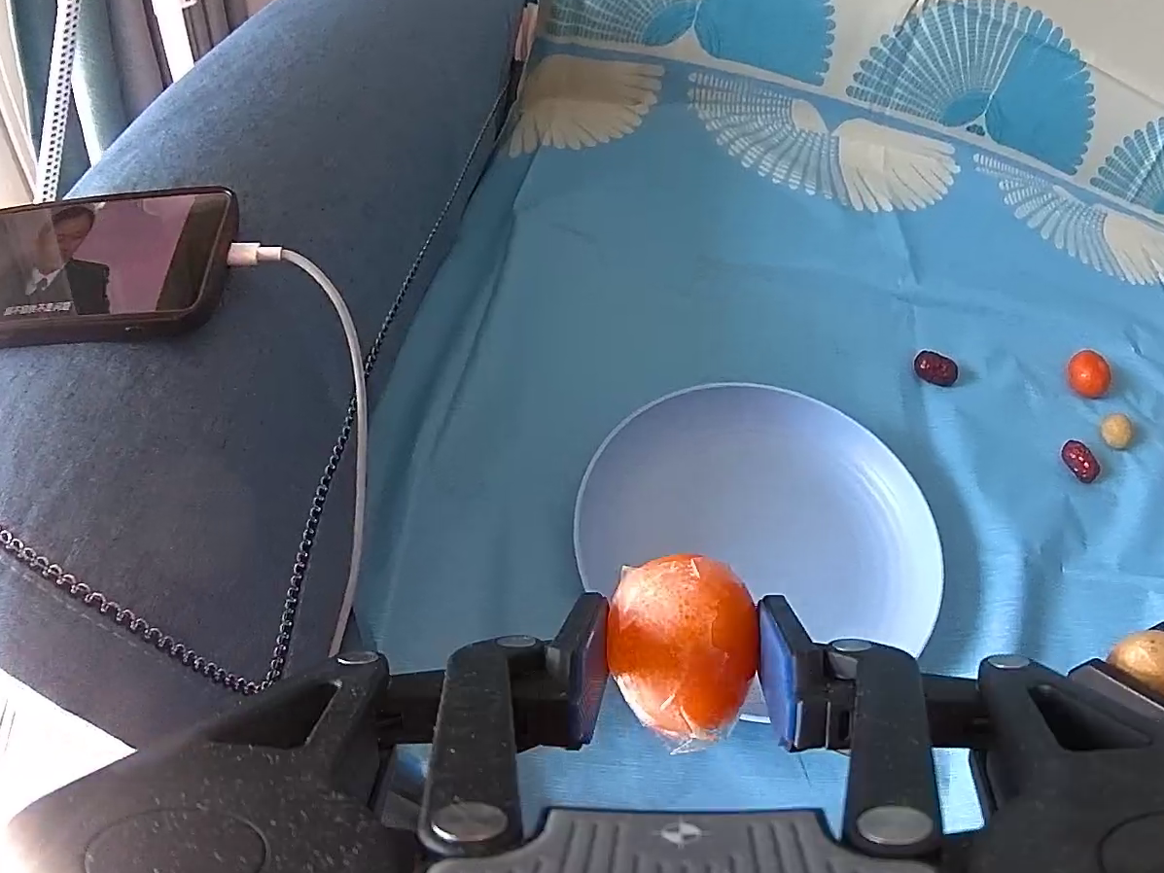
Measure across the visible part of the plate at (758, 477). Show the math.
Actual size ≈ 19.5 cm
Edge pixels: (588, 467), (941, 546)
Apparent size = √((941 - 588)² + (546 - 467)²) = 362 px
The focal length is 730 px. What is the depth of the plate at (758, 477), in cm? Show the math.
Depth = focal length × actual size / apparent size = 730 × 19.5 / 362 = 39.3 cm
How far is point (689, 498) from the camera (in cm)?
38.6
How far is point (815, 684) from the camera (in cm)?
10.6
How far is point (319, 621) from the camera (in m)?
0.281
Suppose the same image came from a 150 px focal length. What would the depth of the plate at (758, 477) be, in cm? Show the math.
Depth = focal length × actual size / apparent size = 150 × 19.5 / 362 = 8.1 cm
